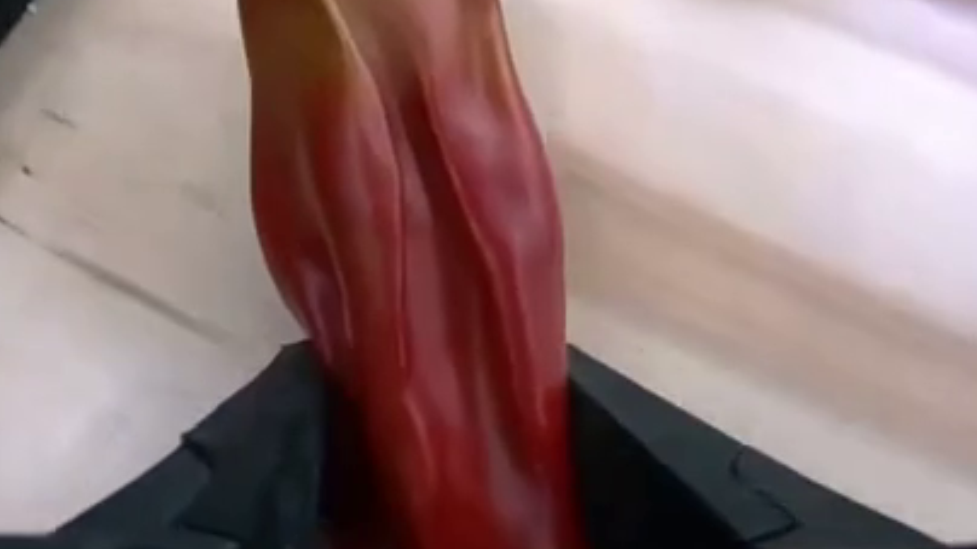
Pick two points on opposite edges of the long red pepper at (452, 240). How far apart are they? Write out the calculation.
True size ~ 3.6 cm
Edge pixels: (265, 254), (560, 232)
Size in the image = sqrt((560 - 265)**2 + (254 - 232)**2) = 296 px
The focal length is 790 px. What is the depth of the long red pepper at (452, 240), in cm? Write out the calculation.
Depth = focal length * true size / size in the image = 790 * 3.6 / 296 = 9.6 cm
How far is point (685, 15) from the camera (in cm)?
12.6
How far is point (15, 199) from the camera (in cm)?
12.3
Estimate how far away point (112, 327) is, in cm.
11.7
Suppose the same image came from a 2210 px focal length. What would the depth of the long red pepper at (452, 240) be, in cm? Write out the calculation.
Depth = focal length * true size / size in the image = 2210 * 3.6 / 296 = 26.9 cm
